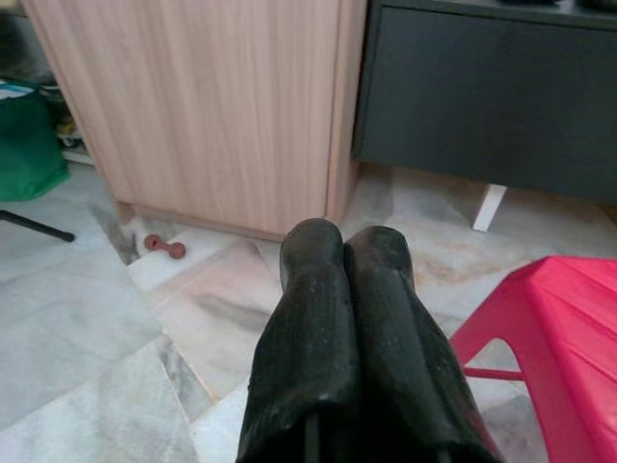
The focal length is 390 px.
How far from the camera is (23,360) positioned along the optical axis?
0.714m

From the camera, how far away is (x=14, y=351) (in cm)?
72.6

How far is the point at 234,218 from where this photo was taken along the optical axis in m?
0.850

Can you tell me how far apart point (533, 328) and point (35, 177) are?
1151 mm

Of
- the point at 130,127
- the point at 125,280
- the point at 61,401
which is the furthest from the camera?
the point at 125,280

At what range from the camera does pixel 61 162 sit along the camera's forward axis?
108.2cm

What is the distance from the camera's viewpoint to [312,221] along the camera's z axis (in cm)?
10.3

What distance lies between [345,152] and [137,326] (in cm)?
54.0

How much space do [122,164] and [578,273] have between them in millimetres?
822

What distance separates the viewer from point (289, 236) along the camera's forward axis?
0.335 feet

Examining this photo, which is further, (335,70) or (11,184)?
(11,184)

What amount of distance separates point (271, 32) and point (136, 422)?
0.661m

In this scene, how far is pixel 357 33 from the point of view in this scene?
628 mm

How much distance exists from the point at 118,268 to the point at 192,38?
53.0 cm

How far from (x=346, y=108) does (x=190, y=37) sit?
10.84 inches

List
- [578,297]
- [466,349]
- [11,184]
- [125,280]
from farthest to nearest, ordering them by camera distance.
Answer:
[11,184] → [125,280] → [466,349] → [578,297]

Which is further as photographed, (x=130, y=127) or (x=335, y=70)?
(x=130, y=127)

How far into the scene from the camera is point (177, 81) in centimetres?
66.0

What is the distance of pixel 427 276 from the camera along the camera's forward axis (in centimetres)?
87.3

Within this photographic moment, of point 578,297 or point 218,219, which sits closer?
point 578,297

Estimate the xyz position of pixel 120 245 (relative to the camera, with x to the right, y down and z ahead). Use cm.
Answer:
(-45.1, 3.9, 91.3)

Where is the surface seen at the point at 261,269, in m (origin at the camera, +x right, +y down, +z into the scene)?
(-0.111, 0.092, 0.879)

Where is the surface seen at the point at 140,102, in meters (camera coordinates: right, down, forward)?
(-0.314, -0.232, 0.710)
